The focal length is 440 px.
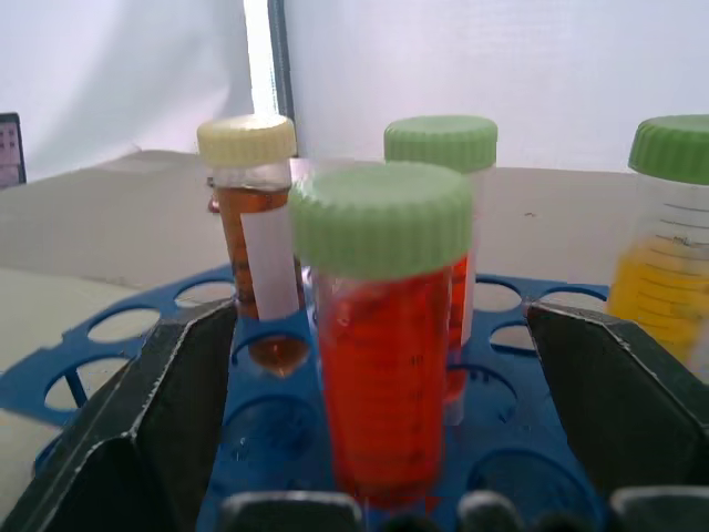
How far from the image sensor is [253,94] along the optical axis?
0.890 m

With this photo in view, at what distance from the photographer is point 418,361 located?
9.1 centimetres

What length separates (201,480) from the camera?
0.233ft

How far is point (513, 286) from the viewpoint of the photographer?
0.187 m

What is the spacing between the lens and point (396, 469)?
0.326 feet

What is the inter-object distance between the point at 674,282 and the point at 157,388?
5.53 inches

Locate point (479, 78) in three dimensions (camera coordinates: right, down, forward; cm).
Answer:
(22.3, -32.1, 74.6)

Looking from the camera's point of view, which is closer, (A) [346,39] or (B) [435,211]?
(B) [435,211]

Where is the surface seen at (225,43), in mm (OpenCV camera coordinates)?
(-249, -445, 869)

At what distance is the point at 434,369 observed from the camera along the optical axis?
9.5 cm

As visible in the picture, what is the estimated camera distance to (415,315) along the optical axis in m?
0.087

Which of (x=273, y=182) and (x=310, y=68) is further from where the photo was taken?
(x=310, y=68)

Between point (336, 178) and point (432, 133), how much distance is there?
4.9 cm

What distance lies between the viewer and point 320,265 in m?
0.081

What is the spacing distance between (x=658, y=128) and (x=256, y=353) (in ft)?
0.482

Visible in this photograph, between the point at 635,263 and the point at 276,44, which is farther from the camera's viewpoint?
the point at 276,44

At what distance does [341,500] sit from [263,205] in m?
0.128

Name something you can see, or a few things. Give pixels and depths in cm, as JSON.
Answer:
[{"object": "yellow tube", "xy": [654, 255], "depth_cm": 12.7}, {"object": "green cap", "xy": [383, 227], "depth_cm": 7.4}, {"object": "cream-capped brownish tube", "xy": [248, 222], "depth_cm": 16.6}]
